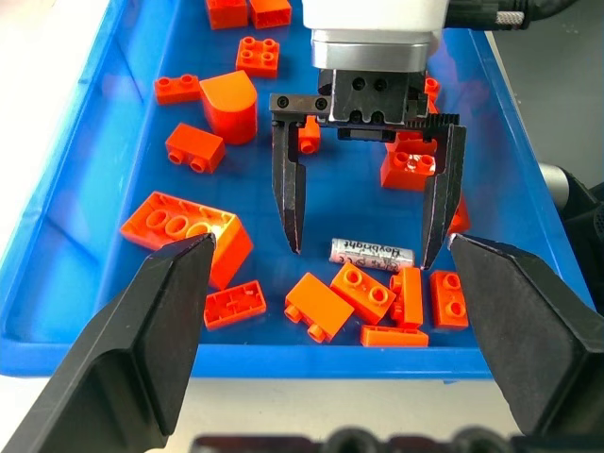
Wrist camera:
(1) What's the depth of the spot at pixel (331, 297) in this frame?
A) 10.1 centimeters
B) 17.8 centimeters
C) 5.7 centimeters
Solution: B) 17.8 centimeters
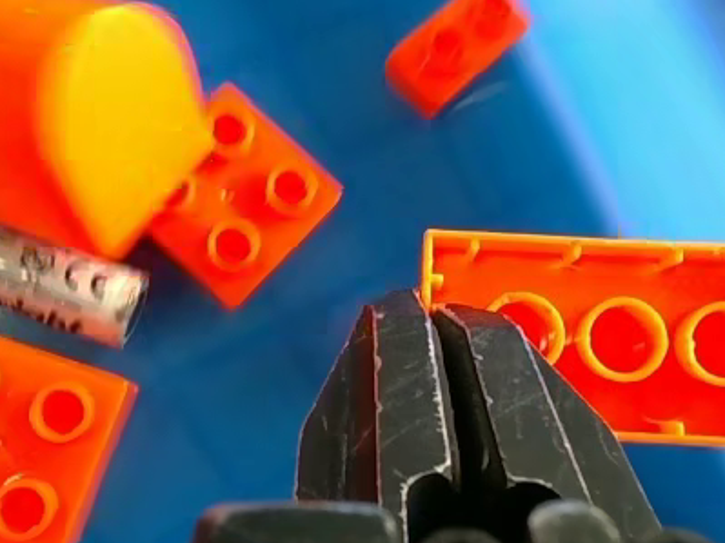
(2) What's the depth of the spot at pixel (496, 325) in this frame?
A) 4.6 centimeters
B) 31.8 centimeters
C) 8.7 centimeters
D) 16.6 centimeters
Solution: C) 8.7 centimeters
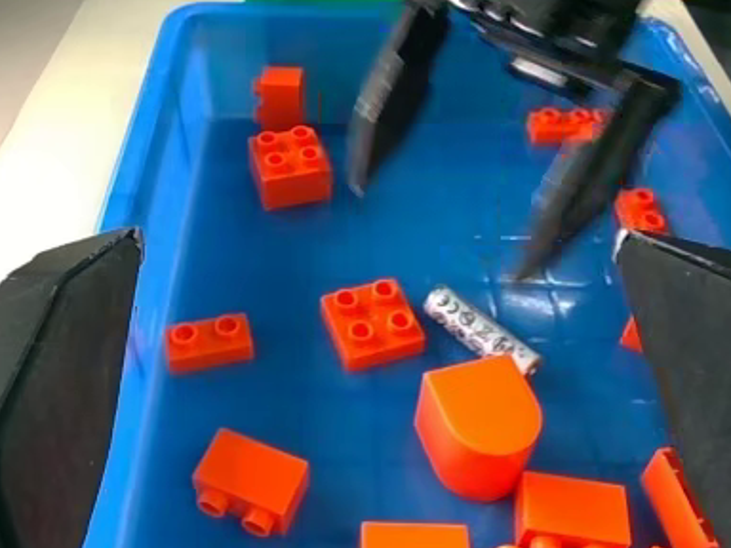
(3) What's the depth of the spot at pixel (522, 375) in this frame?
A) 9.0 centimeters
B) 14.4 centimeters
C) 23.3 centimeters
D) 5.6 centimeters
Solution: C) 23.3 centimeters
